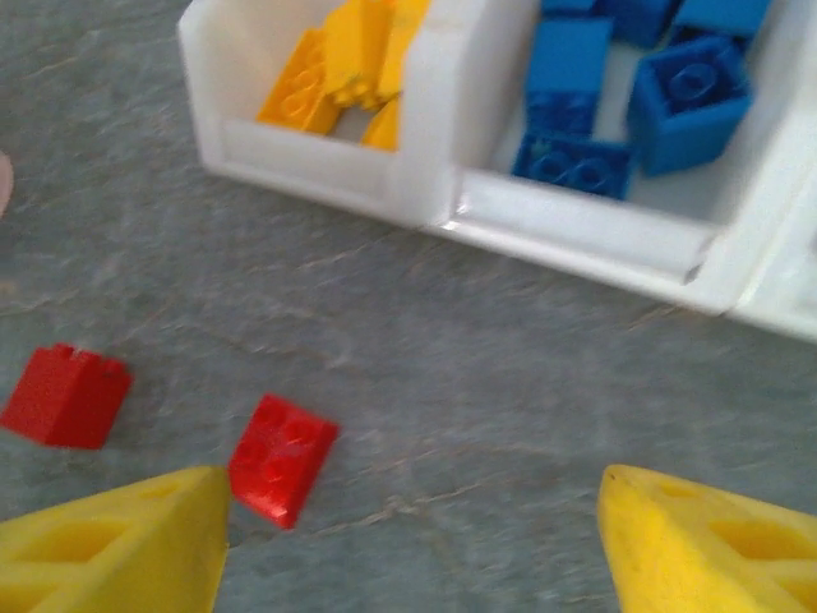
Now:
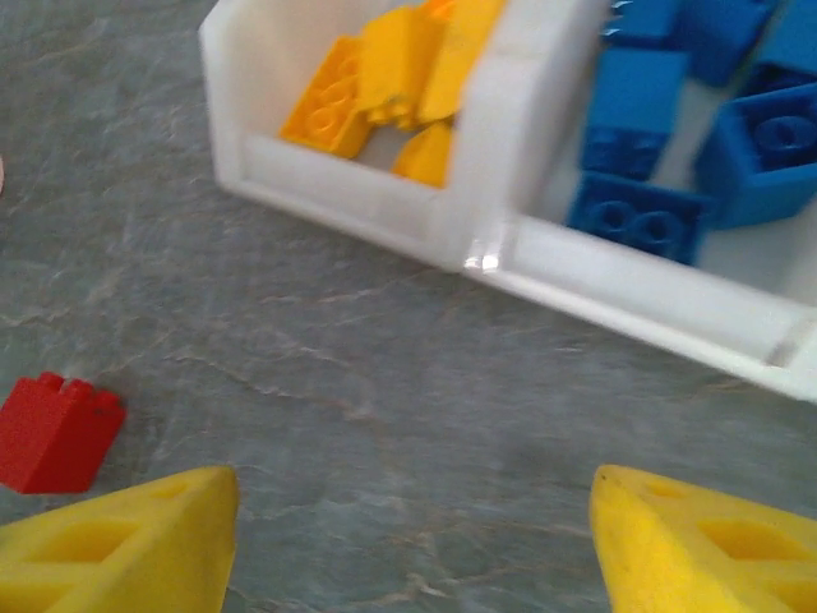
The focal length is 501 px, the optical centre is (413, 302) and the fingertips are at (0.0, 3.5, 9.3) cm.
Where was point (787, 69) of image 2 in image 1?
[698, 27]
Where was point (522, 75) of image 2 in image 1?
[451, 44]
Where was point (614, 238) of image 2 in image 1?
[554, 185]
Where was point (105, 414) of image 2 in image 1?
[113, 378]
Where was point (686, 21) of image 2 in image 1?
out of view
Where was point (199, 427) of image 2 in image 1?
[198, 385]
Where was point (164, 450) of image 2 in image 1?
[167, 407]
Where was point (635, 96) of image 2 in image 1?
[565, 61]
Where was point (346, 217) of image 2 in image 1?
[316, 185]
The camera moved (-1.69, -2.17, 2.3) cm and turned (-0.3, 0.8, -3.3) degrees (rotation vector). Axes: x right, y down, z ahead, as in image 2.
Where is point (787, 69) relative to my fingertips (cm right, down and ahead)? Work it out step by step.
In image 1: (698, 27)
Lens distortion: small
With the camera's turn undone = (698, 27) rotated by (0.3, -0.8, 3.3) degrees = (705, 42)
Disparity in x = 705 - 787 = -82 px
Pixels from centre = 705 - 413 = 292 px
Depth = (focal length · move right - pixels from centre · move ahead) / disparity = (501 · (-1.69) - 292 · 2.3) / (-82) = (-846.69 - 671.6) / (-82) = -1518.29 / (-82) = 18.5 cm
Right of the camera ≈ 14.0 cm
Down from the camera ≈ -8.7 cm
From the fingertips = (right, down, depth) - fingertips = (14.0, -8.7, 18.5) - (0.0, 3.5, 9.3) = (14.0, -12.2, 9.2) cm
Between the fingers? no
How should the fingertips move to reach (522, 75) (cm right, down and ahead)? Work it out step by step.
In image 1: (451, 44)
Lens distortion: small
With the camera's turn undone = (451, 44) rotated by (0.3, -0.8, 3.3) degrees = (459, 43)
Disparity in x = 459 - 522 = -63 px
Pixels from centre = 459 - 413 = 46 px
Depth = (focal length · move right - pixels from centre · move ahead) / disparity = (501 · (-1.69) - 46 · 2.3) / (-63) = (-846.69 - 105.8) / (-63) = -952.49 / (-63) = 15.1 cm
Right of the camera = (x - centre x) · depth / focal length = (522 - 413) · 15.1 / 501 = 3.3 cm
Down from the camera = (y - centre y) · depth / focal length = (75 - 302) · 15.1 / 501 = -6.8 cm
From the fingertips = (right, down, depth) - fingertips = (3.3, -6.8, 15.1) - (0.0, 3.5, 9.3) = (3.3, -10.3, 5.8) cm
Between the fingers? no
